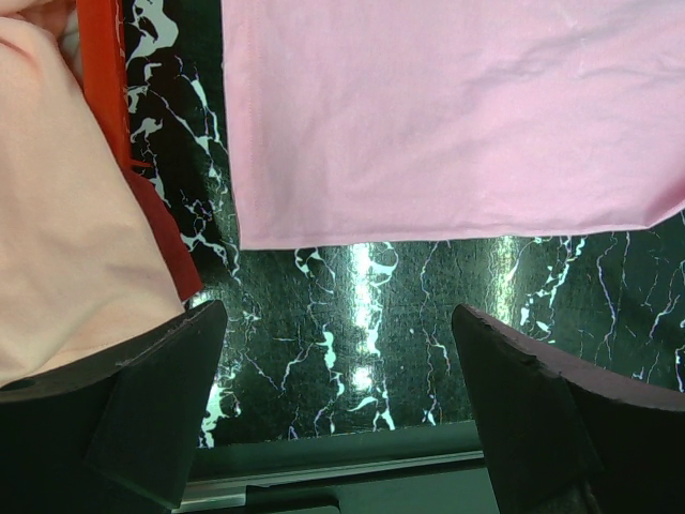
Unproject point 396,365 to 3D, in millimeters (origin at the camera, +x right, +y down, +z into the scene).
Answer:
(40, 80, 319)

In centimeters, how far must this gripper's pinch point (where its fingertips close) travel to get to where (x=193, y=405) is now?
5.6

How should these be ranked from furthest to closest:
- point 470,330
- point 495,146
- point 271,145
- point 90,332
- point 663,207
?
point 663,207, point 495,146, point 271,145, point 90,332, point 470,330

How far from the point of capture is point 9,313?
0.592 feet

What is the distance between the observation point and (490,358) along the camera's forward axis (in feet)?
0.378

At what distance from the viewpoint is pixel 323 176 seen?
284mm

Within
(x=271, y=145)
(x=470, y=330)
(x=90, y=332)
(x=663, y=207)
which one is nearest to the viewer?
(x=470, y=330)

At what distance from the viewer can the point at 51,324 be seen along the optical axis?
180 millimetres

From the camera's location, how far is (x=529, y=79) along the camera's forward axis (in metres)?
0.295

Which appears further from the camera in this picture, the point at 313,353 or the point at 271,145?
the point at 313,353

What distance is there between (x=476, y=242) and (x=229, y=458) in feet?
0.821

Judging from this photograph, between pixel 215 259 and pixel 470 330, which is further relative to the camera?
pixel 215 259

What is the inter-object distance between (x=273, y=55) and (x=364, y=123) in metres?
0.073

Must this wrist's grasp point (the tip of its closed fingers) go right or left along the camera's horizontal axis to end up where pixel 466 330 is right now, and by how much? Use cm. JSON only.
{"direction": "right", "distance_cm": 4.2}

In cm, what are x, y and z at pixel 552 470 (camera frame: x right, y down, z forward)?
(4.1, 4.2, 8.2)

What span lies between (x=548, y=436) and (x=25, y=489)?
0.297 feet

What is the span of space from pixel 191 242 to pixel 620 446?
0.264 metres

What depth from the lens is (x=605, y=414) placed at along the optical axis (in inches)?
2.59

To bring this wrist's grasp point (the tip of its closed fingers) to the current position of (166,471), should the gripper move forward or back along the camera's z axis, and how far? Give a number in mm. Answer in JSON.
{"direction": "back", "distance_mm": 47}

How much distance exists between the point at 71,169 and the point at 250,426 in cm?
21.2

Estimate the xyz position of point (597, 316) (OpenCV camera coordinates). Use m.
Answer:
(0.209, 0.046, 0.341)

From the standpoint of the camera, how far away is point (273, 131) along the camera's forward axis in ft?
0.899

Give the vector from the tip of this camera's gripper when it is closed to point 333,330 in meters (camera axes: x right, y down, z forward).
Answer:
(-0.006, 0.031, 0.157)

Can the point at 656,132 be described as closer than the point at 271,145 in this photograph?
No

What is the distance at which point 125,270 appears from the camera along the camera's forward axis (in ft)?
0.617

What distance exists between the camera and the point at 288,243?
288 mm
